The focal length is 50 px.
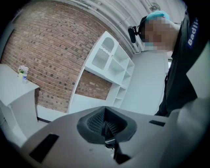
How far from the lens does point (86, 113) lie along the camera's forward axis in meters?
0.074

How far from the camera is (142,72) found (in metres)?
1.188

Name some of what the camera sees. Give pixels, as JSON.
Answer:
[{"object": "white table", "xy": [16, 88]}, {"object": "small plant", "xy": [22, 69]}]

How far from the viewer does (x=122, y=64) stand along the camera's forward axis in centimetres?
102.7

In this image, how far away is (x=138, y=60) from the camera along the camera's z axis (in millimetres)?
1393

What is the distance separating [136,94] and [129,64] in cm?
80.0

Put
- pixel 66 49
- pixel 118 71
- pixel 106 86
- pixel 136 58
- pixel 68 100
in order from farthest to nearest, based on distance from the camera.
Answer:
1. pixel 136 58
2. pixel 106 86
3. pixel 118 71
4. pixel 68 100
5. pixel 66 49

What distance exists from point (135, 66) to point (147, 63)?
375 millimetres

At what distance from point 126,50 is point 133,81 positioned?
3.315 feet

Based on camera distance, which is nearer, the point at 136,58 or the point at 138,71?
the point at 138,71

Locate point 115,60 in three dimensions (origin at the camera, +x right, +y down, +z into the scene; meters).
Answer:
(0.172, -0.368, 0.759)

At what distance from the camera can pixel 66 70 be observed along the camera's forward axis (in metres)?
0.653

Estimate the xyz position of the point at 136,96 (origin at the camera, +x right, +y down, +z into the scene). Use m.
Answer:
(0.804, 0.343, 1.106)

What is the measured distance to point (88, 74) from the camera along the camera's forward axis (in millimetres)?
859

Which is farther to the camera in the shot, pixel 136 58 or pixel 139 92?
pixel 136 58

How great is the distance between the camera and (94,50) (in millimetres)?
532

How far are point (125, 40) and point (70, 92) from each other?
2.010m

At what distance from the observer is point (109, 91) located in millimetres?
1067
